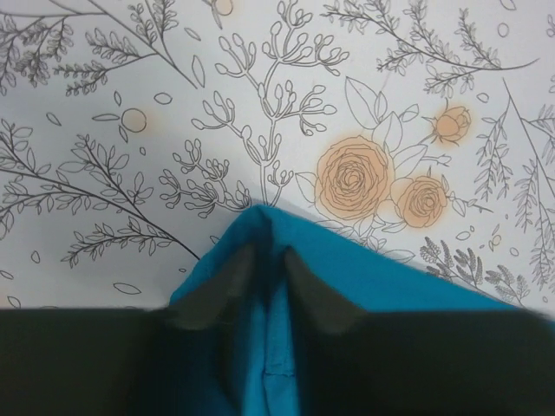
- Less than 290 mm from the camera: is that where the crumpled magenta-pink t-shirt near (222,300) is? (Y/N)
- No crumpled magenta-pink t-shirt in view.
- What's the distance to the teal cloth near (391,277) from the camera position? Roughly is fine.
- 174 mm.
- Pixel (386,250) and pixel (217,245): which is further from the camera?
- Pixel (386,250).
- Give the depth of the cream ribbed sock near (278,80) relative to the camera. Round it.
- Not in frame.
